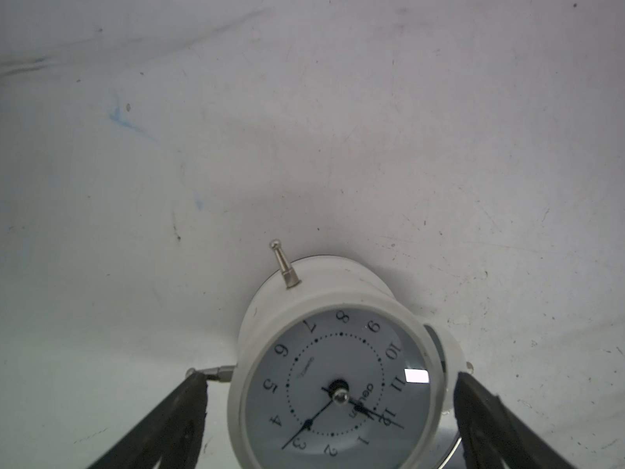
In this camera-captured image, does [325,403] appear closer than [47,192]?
Yes

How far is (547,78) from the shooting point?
0.468 ft

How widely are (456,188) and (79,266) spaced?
19.1 centimetres

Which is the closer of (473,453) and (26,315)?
(473,453)

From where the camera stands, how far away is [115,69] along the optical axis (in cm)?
12.6

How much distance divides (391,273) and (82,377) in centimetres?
15.8

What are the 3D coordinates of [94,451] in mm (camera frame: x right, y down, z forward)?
(-104, 97, 130)

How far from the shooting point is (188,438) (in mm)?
86

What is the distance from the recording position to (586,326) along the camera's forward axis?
0.490ft

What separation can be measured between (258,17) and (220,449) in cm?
20.2

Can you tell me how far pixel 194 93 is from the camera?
0.129 m

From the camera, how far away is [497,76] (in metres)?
0.140

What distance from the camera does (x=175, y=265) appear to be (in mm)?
131

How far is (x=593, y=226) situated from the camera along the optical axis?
14.7 centimetres

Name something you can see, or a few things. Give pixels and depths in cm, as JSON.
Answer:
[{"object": "white twin-bell alarm clock", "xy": [335, 366], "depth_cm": 9.4}]

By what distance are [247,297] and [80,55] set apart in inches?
5.07

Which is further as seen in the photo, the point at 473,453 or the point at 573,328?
the point at 573,328

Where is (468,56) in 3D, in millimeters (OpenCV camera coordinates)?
(84, -90, 139)
